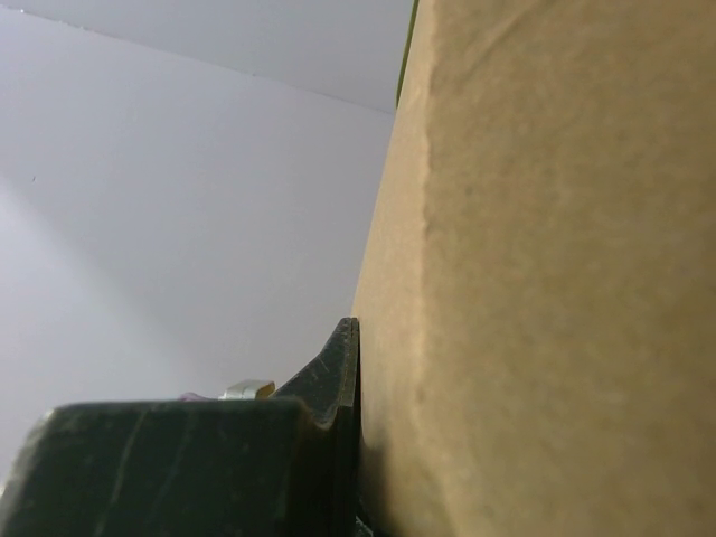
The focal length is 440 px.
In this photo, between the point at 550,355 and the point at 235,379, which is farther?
the point at 235,379

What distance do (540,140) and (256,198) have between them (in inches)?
29.86

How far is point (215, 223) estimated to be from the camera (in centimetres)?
76.1

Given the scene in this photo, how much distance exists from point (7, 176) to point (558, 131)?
909mm

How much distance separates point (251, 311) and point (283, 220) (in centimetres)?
16.9

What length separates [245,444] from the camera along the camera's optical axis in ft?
0.106

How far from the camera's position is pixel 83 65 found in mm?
757

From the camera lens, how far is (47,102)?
29.10 inches

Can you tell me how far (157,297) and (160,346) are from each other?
0.081 m

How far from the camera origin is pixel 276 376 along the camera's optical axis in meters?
0.743

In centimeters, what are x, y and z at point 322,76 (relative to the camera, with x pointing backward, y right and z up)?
(-76.9, -7.8, 34.9)

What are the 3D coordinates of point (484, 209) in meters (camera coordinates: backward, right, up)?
(-0.063, 0.017, 0.009)

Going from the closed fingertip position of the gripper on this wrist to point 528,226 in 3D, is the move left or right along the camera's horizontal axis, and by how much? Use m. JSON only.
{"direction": "right", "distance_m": 0.023}

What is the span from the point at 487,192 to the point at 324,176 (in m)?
0.769

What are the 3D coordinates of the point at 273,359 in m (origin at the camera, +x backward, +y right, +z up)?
(-0.747, -0.158, -0.143)

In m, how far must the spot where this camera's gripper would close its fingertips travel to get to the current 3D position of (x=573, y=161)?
0.100

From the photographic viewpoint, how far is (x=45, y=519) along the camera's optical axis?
1.14 inches

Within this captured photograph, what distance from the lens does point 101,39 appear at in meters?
0.769

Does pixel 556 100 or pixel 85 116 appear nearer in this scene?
pixel 556 100

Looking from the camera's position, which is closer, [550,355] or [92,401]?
[550,355]

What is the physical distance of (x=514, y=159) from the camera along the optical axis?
6.4 cm

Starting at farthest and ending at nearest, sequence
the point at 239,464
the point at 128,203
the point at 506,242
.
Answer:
the point at 128,203
the point at 506,242
the point at 239,464

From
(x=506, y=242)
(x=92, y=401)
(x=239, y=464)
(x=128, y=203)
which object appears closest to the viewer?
(x=239, y=464)

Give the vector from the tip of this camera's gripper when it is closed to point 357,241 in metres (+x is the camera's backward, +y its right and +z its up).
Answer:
(-0.651, -0.016, 0.080)

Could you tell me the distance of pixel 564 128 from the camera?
62 millimetres

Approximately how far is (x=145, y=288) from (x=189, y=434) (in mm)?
778

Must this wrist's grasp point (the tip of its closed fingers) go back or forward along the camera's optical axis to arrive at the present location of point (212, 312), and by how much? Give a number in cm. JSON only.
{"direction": "forward", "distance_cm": 59.0}
